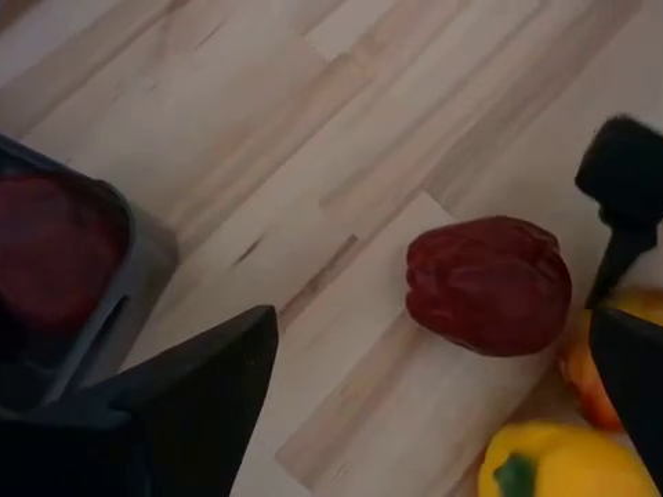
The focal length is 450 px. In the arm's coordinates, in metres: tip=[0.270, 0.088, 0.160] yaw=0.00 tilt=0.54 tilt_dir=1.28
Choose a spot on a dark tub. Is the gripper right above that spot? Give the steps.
Dark tub: at (127, 264)
Where the gripper would land: (372, 329)
Gap right in the picture ≈ -0.110 m
Gap up in the picture ≈ 0.026 m
Picture right, in the arm's axes = (cos(yaw), sin(yaw)) = (cos(0.00), sin(0.00)) = (1.000, 0.000)
Picture up, in the arm's axes = (-sin(yaw), cos(yaw)) = (0.000, 1.000)
Move = gap right · picture right + gap up · picture up = -0.110 · (1.000, 0.000) + 0.026 · (0.000, 1.000) = (-0.110, 0.026) m
Goal = tip + move = (0.270, 0.088) + (-0.110, 0.026) = (0.160, 0.114) m
Length of the move = √((-0.110)² + 0.026²) = 0.113 m
Lined up (within 0.02 m)? 0.113 ≥ 0.02, so no
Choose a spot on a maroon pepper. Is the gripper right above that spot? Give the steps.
Maroon pepper: at (491, 282)
Where the gripper would land: (372, 329)
Gap right in the picture ≈ 0.048 m
Gap up in the picture ≈ 0.022 m
Picture right, in the arm's axes = (cos(yaw), sin(yaw)) = (cos(0.00), sin(0.00)) = (1.000, 0.000)
Picture up, in the arm's axes = (-sin(yaw), cos(yaw)) = (0.000, 1.000)
Move = gap right · picture right + gap up · picture up = 0.048 · (1.000, 0.000) + 0.022 · (0.000, 1.000) = (0.048, 0.022) m
Goal = tip + move = (0.270, 0.088) + (0.048, 0.022) = (0.318, 0.110) m
Length of the move = √(0.048² + 0.022²) = 0.053 m
Lined up (within 0.02 m)? 0.053 ≥ 0.02, so no
